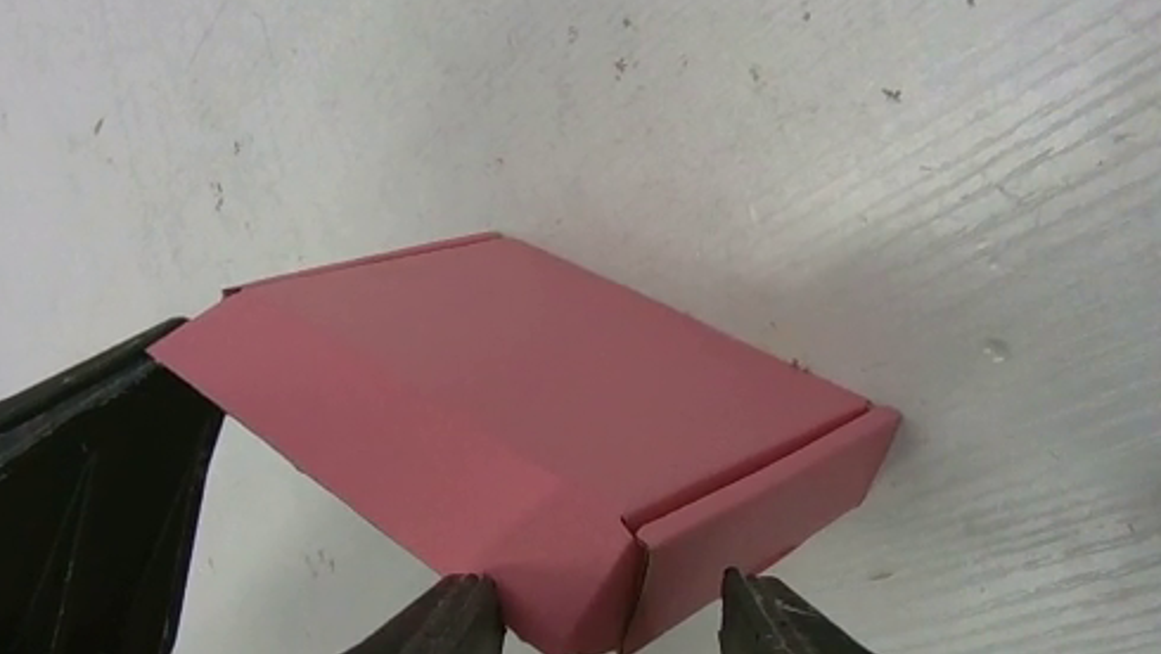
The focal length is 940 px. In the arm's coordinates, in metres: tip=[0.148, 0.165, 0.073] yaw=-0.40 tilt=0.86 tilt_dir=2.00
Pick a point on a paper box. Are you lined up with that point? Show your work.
Paper box: pixel (543, 430)
Going straight down, the gripper lands at: (597, 550)
Error right in the picture ≈ -0.018 m
Error up in the picture ≈ 0.014 m
Picture right, in the arm's axes = (cos(yaw), sin(yaw)) = (cos(-0.40), sin(-0.40)) = (0.921, -0.389)
Picture up, in the arm's axes = (-sin(yaw), cos(yaw)) = (0.389, 0.921)
Move = error right × picture right + error up × picture up = -0.018 × (0.921, -0.389) + 0.014 × (0.389, 0.921) = (-0.011, 0.020) m
Goal = tip + move = (0.148, 0.165) + (-0.011, 0.020) = (0.137, 0.185) m
Length of the move = √((-0.011)² + 0.020²) = 0.023 m
Lined up (within 0.02 m)? 0.023 ≥ 0.02, so no
